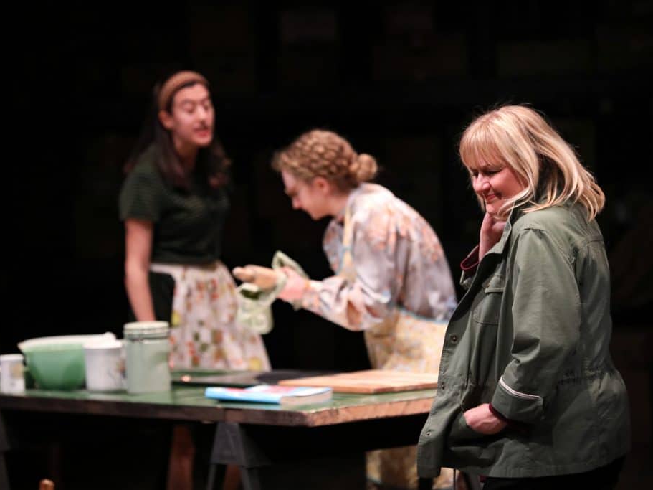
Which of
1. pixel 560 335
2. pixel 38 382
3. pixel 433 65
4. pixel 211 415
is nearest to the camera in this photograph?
pixel 560 335

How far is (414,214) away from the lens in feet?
21.6

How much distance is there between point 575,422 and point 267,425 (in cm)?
121

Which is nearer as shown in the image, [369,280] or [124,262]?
[369,280]

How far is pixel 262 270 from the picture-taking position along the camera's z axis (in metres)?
6.48

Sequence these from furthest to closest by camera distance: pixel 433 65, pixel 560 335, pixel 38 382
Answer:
pixel 433 65 > pixel 38 382 > pixel 560 335

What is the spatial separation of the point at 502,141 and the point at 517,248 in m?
0.25

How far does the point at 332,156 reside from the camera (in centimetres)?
664

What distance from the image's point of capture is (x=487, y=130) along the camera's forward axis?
4.50 metres

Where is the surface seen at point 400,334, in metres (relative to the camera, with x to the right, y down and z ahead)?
(0.22, 0.27, 6.59)

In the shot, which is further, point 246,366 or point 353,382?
point 246,366

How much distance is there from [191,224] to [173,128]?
387mm

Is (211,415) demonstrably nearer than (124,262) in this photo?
Yes

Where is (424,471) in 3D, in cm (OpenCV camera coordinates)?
(20, 47, 454)

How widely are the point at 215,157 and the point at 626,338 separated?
103 inches

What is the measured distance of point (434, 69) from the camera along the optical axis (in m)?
10.4

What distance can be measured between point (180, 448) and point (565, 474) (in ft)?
9.74

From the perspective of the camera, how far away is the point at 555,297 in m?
4.21

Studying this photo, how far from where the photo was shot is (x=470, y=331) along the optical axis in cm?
450

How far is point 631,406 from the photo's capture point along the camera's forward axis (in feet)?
33.2

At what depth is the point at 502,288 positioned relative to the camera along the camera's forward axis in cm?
443

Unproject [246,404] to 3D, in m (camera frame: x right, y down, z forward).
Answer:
(-0.20, 0.39, 5.43)

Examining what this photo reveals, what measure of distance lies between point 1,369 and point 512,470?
2426 mm
